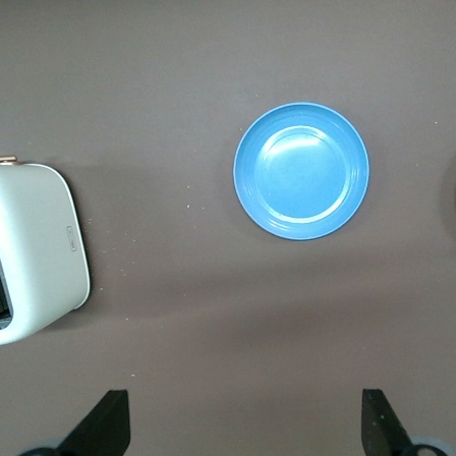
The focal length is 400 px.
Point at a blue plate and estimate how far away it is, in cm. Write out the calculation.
Position in the image: (301, 158)
Edges: (253, 219), (349, 123)
Size in the image = sqrt((349 - 253)**2 + (219 - 123)**2) = 136 px
Physical size ~ 19.9 cm
Distance from the camera = focal length * physical size / size in the image = 400 * 19.9 / 136 = 58.5 cm
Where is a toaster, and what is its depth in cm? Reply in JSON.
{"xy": [9, 214], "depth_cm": 46.3}
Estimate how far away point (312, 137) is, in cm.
58.4
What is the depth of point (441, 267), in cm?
62.5
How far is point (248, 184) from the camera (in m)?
0.593
